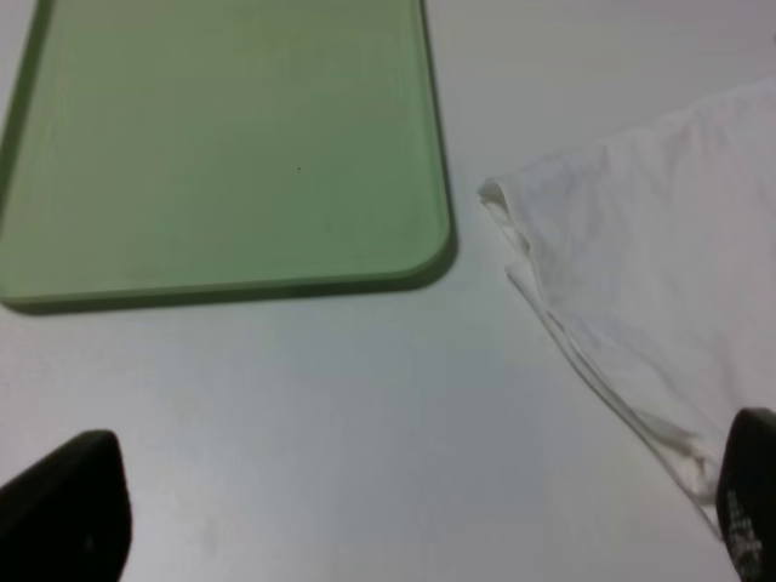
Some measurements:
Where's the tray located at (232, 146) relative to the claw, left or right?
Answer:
left
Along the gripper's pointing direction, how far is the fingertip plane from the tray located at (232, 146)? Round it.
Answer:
35 centimetres
